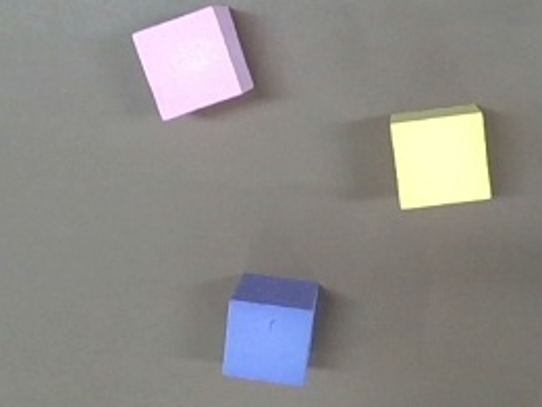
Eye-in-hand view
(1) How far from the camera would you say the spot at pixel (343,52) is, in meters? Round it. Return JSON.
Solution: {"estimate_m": 0.59}
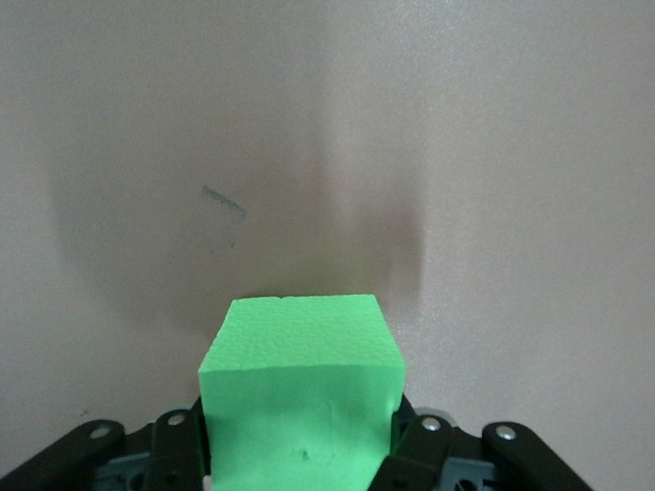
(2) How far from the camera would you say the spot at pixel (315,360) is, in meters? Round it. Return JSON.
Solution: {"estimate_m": 0.11}
